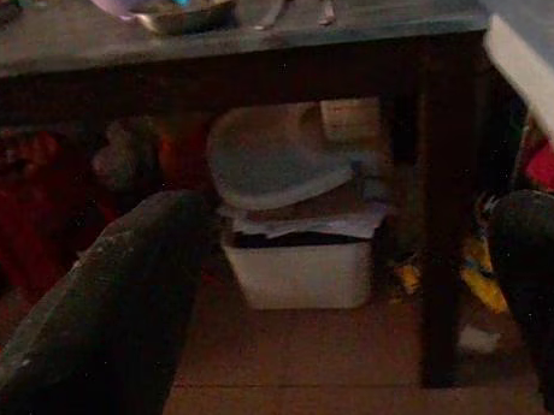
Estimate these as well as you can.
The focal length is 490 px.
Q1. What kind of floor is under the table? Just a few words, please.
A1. Reddish-brown tiled floor

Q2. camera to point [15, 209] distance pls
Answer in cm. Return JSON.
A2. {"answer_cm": 85.5}

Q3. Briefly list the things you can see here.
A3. Table, metal dish, white tub, papers, pale plastic item, red items, yellow items

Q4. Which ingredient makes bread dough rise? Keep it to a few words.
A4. Yeast

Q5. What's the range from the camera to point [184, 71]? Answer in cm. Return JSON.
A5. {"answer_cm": 52.2}

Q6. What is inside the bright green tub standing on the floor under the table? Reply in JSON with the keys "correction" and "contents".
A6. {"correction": "The tub under the table is white, not bright green.", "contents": "Something dark, with what look like papers on top; the rest can't be made out."}

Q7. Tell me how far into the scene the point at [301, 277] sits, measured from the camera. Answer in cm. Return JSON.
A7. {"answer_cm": 97.5}

